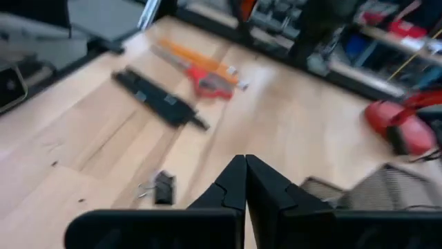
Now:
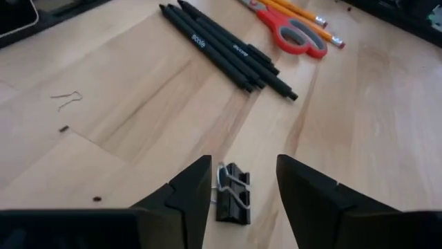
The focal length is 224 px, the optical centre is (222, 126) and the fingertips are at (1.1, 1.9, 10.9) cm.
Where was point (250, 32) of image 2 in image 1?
[179, 85]
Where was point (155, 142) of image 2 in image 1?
[114, 166]
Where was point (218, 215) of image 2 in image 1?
[155, 201]
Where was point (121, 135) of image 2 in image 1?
[92, 163]
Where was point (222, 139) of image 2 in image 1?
[158, 159]
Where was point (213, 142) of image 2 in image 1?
[152, 162]
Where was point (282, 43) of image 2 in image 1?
[200, 91]
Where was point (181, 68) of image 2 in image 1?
[129, 116]
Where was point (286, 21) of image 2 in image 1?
[204, 75]
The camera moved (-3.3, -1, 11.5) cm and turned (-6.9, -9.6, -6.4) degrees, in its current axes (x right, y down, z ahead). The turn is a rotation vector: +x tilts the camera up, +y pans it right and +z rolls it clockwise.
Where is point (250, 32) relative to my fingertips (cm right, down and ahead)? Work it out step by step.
Same point in image 1: (179, 85)
Lens distortion: small
Without the rotation = (179, 85) rotated by (6.9, 9.6, 6.4) degrees = (223, 55)
Shift in x = 223 - 250 = -27 px
Pixels from centre = 223 - 222 = 1 px
Depth = (focal length * move right - pixels from centre * move ahead) / shift = (224 * (-3.3) - 1 * 11.5) / (-27) = (-739.2 - 11.5) / (-27) = -750.7 / (-27) = 27.8 cm
Right of the camera = (x - centre x) * depth / focal length = (250 - 222) * 27.8 / 224 = 3.5 cm
Down from the camera = (y - centre y) * depth / focal length = (32 - 126) * 27.8 / 224 = -11.7 cm
From the fingertips = (right, down, depth) - fingertips = (3.5, -11.7, 27.8) - (1.1, 1.9, 10.9) = (2.4, -13.6, 16.9) cm
Would closing now pinch that exact spot? no
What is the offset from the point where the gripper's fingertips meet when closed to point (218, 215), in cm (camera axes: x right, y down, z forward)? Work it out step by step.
Same point in image 1: (155, 201)
Lens distortion: small
Without the rotation = (155, 201) rotated by (6.9, 9.6, 6.4) degrees = (190, 165)
Shift in y = 165 - 215 = -50 px
Pixels from centre = 165 - 126 = 39 px
Depth = (focal length * move down - pixels from centre * move ahead) / shift = (224 * (-1) - 39 * 11.5) / (-50) = (-224 - 448.5) / (-50) = -672.5 / (-50) = 13.4 cm
Right of the camera = (x - centre x) * depth / focal length = (218 - 222) * 13.4 / 224 = -0.2 cm
Down from the camera = (y - centre y) * depth / focal length = (215 - 126) * 13.4 / 224 = 5.3 cm
From the fingertips = (right, down, depth) - fingertips = (-0.2, 5.3, 13.4) - (1.1, 1.9, 10.9) = (-1.3, 3.4, 2.5) cm
Would closing now pinch that exact spot? no
